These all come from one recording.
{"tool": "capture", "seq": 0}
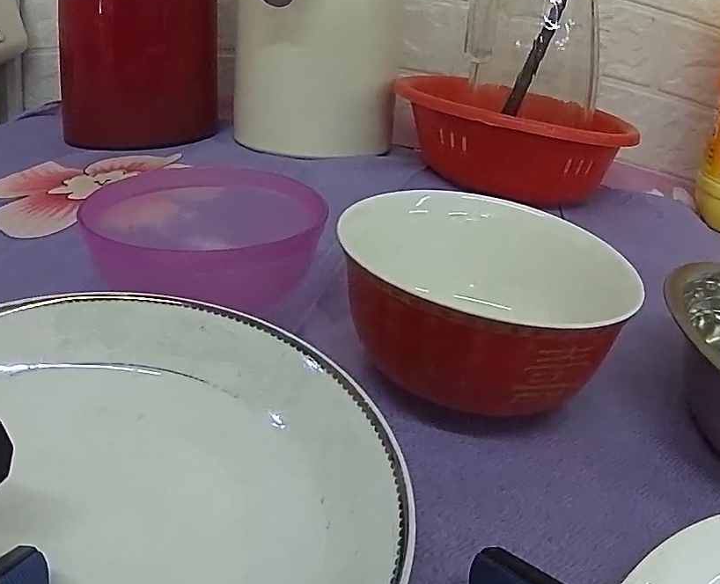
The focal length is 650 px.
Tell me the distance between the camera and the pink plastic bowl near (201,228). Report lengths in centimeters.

29.2

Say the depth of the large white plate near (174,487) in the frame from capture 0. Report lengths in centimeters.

16.4

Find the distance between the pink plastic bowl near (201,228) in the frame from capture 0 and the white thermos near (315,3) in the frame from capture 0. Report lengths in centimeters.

22.5

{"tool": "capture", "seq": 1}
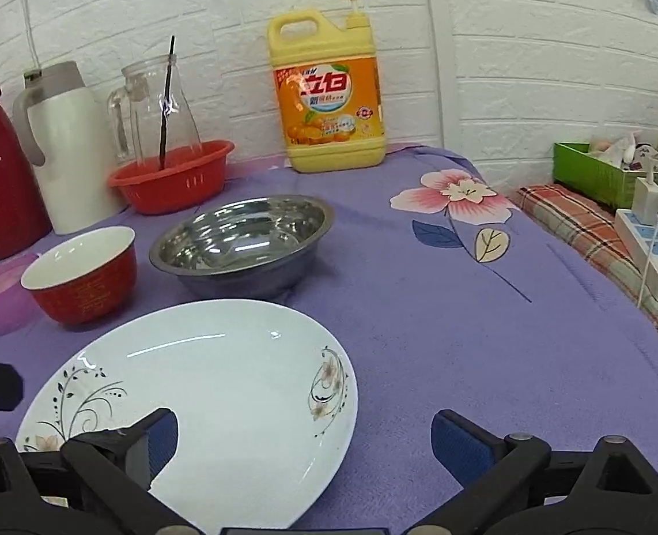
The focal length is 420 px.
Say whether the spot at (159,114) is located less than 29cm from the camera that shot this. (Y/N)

N

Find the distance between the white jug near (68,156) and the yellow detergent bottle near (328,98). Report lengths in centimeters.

36.5

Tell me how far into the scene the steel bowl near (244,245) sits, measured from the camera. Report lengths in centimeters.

35.5

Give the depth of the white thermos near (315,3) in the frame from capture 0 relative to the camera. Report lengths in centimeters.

42.9

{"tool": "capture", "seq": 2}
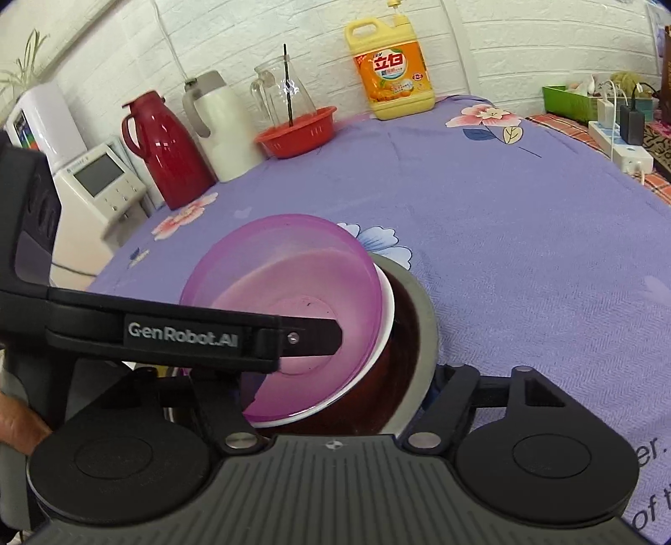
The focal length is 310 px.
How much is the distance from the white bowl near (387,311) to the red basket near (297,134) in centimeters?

52.5

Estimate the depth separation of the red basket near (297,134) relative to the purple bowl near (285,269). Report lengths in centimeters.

40.4

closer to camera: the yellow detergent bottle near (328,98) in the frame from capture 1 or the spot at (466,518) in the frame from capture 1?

spot at (466,518) in the frame from capture 1

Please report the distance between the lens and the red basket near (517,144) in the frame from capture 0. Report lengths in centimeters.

40.9

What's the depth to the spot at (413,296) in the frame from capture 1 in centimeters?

29.0

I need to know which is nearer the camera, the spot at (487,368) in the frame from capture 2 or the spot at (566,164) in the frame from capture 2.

spot at (487,368) in the frame from capture 2

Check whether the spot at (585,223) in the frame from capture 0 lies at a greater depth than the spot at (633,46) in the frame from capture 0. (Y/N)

N

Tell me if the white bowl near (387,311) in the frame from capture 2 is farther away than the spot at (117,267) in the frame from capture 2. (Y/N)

N

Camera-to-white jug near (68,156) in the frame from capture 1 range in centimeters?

50.6

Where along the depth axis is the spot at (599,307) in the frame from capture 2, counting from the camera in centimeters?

12.9

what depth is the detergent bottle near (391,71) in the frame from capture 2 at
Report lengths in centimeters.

53.0

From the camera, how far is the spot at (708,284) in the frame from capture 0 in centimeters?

25.3

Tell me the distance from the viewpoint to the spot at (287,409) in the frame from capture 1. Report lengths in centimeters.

20.1

